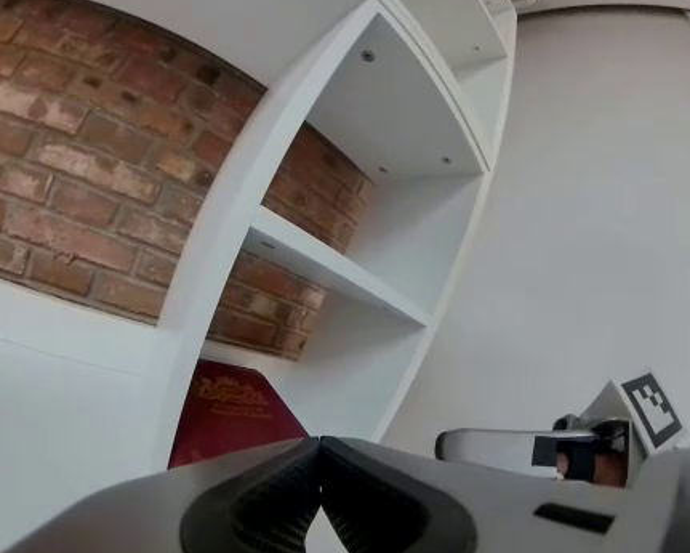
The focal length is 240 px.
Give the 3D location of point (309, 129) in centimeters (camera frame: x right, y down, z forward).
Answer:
(-6.2, -29.0, 44.9)

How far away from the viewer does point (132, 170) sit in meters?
0.28

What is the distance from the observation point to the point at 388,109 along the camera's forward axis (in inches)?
11.40

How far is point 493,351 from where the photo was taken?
0.49 meters

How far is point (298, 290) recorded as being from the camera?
49.9 centimetres

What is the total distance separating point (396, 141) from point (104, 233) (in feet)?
1.46

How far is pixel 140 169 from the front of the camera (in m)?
0.28

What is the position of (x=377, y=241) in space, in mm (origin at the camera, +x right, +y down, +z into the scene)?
(53, -59, 406)

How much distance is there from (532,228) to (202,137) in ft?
2.33

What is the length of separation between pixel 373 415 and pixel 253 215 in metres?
0.28

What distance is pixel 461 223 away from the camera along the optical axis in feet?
1.02

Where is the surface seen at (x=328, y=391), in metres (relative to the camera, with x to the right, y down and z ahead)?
(-0.023, 0.178, 0.346)

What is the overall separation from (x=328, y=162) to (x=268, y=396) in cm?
45.1

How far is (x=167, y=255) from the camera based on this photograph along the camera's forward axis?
12.95 inches

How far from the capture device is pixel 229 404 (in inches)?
8.77

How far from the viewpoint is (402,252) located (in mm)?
359

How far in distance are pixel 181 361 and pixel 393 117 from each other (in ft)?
1.16

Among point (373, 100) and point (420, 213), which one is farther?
point (420, 213)

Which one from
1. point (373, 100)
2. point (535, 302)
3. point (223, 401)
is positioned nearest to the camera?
point (223, 401)

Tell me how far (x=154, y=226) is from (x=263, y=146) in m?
0.30

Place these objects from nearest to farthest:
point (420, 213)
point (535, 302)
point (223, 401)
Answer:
point (223, 401)
point (420, 213)
point (535, 302)

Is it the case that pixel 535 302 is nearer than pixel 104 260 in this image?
No
